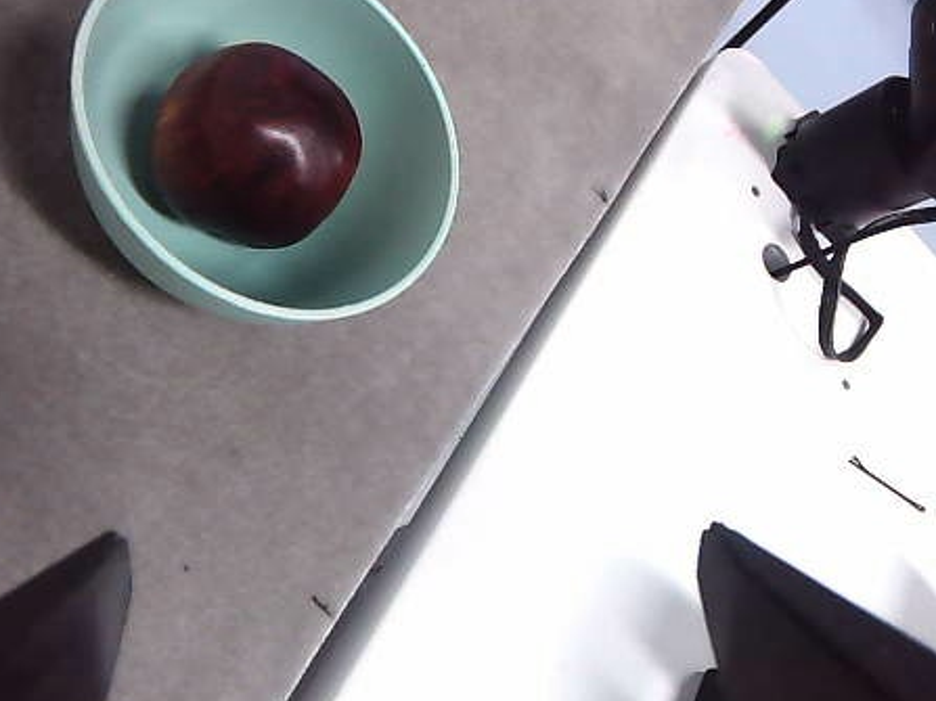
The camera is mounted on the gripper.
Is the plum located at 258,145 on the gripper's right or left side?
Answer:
Should be left.
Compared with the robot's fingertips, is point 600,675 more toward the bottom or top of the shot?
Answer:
Point 600,675 is closer to the bottom edge than the robot's fingertips.
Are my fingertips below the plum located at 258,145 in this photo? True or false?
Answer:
True.
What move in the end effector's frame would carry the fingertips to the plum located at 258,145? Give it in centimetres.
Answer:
It's 4.6cm left, 2.4cm up and 16.6cm forward in the gripper's frame.
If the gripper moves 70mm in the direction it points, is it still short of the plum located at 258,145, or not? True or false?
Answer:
True
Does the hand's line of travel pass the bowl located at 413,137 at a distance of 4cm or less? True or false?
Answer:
True
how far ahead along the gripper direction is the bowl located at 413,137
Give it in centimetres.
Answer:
It's 21.5cm.
